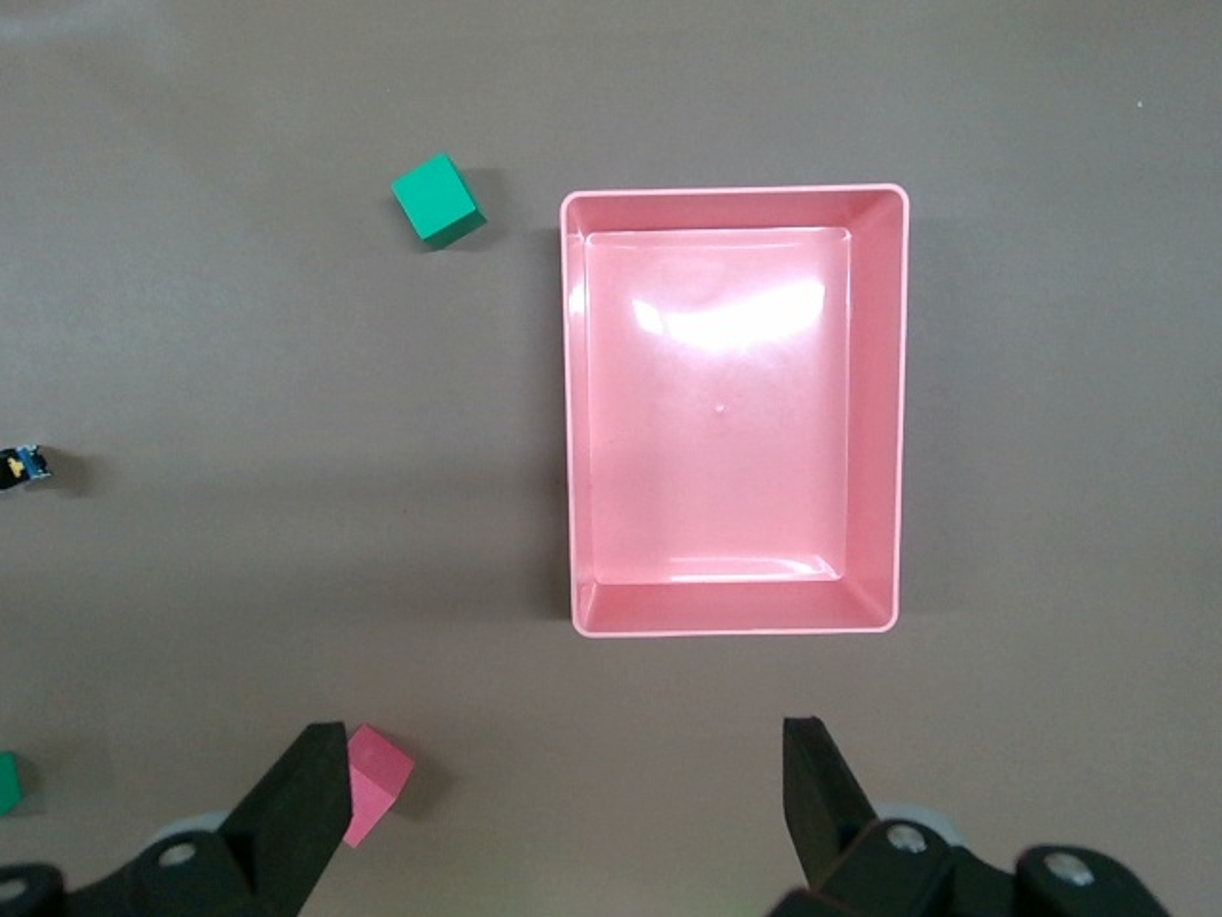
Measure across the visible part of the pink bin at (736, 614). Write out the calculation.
Actual size ≈ 32.4 cm
Edge pixels: (733, 190), (743, 633)
Size in the image = sqrt((743 - 733)^2 + (633 - 190)^2) = 443 px
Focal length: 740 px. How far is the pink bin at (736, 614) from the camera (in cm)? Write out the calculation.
Distance from the camera = focal length * actual size / size in the image = 740 * 32.4 / 443 = 54.1 cm
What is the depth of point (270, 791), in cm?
12.1
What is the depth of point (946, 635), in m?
0.644
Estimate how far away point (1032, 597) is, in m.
0.638
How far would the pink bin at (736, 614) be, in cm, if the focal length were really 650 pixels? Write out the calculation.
Distance from the camera = focal length * actual size / size in the image = 650 * 32.4 / 443 = 47.5 cm
